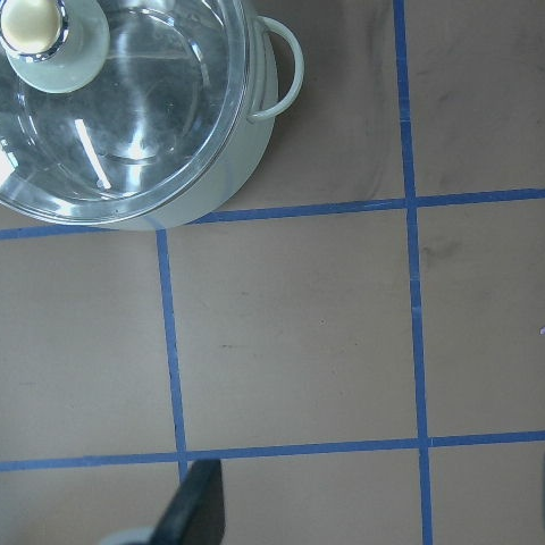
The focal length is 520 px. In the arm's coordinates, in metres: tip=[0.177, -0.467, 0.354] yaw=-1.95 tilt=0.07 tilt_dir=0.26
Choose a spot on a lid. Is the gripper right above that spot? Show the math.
Lid: pixel (93, 139)
Where the gripper would land: (367, 317)
Error right in the image ≈ -0.225 m
Error up in the image ≈ 0.162 m
Image right, in the arm's axes = (cos(yaw), sin(yaw)) = (cos(-1.95), sin(-1.95)) = (-0.370, -0.929)
Image up, in the arm's axes = (-sin(yaw), cos(yaw)) = (0.929, -0.370)
Move = error right × image right + error up × image up = -0.225 × (-0.370, -0.929) + 0.162 × (0.929, -0.370) = (0.234, 0.149) m
Goal = tip + move = (0.177, -0.467) + (0.234, 0.149) = (0.411, -0.318) m
Length of the move = √(0.234² + 0.149²) = 0.277 m
Lined up (within 0.02 m)? 0.277 ≥ 0.02, so no
